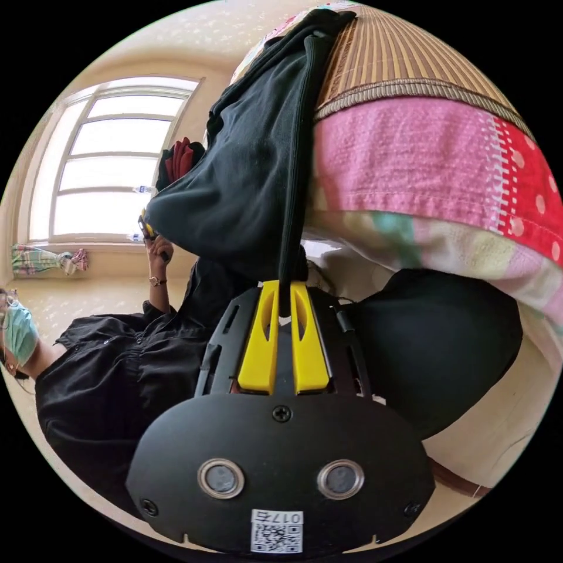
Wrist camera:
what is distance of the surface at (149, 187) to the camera 1.41 meters
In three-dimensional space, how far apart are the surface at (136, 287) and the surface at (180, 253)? 0.73 meters
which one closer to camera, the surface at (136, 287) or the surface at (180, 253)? The surface at (136, 287)
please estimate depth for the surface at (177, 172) 0.69 meters
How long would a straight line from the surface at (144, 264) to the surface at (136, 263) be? 0.11 meters
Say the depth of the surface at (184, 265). 2.07 meters
